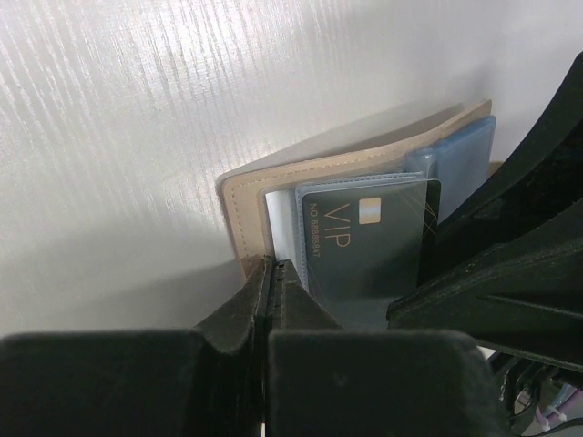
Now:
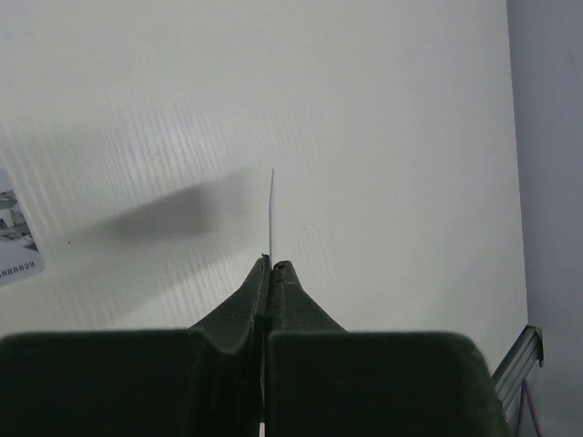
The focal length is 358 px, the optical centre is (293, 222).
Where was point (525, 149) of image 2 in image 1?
out of view
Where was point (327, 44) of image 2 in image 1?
out of view
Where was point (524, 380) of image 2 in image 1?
out of view
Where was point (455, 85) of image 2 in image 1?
out of view
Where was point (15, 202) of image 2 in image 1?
out of view
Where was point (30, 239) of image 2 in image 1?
out of view
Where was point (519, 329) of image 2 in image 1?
out of view
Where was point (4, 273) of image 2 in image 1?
out of view
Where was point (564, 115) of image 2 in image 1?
out of view
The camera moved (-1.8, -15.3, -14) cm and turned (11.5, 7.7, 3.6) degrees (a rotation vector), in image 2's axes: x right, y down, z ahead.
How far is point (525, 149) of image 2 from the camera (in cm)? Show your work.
Match in image 1: out of view, so can't triangulate
Depth by eye ≈ 60.0 cm
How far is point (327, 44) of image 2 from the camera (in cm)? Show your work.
Match in image 1: out of view, so can't triangulate
Depth by eye ≈ 29.4 cm
